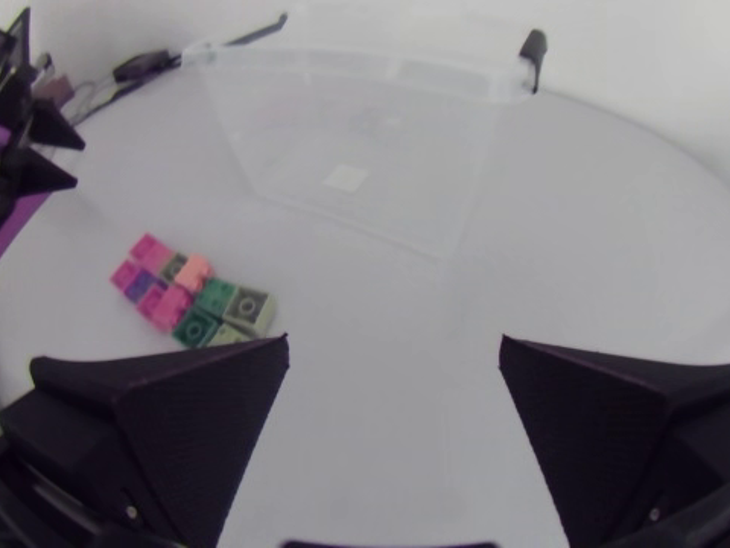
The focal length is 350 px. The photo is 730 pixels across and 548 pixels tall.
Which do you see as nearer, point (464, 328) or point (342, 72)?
point (342, 72)

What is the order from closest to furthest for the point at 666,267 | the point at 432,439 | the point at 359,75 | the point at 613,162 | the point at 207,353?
the point at 207,353, the point at 359,75, the point at 432,439, the point at 666,267, the point at 613,162

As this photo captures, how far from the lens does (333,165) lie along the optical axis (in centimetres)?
27.3

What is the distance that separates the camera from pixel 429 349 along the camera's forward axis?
0.25 m

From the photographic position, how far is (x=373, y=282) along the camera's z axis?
29.0 cm

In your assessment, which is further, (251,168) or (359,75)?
(251,168)

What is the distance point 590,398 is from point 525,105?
571 millimetres

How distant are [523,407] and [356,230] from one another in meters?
0.26

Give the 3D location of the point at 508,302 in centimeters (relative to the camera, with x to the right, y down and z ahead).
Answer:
(11.8, 2.4, 26.7)

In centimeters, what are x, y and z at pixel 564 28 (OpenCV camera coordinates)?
(34.2, -43.3, 41.8)

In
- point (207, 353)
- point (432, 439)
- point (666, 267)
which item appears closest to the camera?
point (207, 353)

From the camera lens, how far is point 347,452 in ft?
0.68

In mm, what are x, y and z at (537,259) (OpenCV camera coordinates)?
(158, -12, 290)

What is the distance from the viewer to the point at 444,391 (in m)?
0.23

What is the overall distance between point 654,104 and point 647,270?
1.419 ft

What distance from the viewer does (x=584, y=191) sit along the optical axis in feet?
1.14

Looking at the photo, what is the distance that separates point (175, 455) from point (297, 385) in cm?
19.5

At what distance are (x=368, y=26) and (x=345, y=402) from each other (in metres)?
0.36

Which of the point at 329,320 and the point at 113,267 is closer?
the point at 329,320

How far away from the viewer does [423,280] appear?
11.29 inches

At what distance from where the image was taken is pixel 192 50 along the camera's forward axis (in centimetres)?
22.1

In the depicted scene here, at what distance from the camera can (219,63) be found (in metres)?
0.21

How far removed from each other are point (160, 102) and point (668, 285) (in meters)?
0.95
